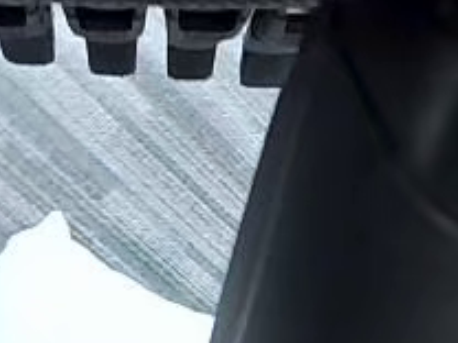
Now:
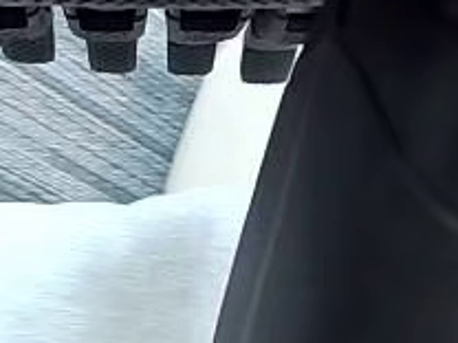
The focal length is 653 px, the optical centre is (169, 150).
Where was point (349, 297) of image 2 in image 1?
on the gripper
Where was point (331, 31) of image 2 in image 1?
on the gripper
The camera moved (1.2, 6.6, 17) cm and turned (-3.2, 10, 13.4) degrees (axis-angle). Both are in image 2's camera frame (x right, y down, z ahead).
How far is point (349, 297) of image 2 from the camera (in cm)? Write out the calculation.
In image 1: it moves with the camera, so can't triangulate
Depth ~ 5.5 cm
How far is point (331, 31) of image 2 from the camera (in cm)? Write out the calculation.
In image 1: it moves with the camera, so can't triangulate
Depth ~ 6.1 cm
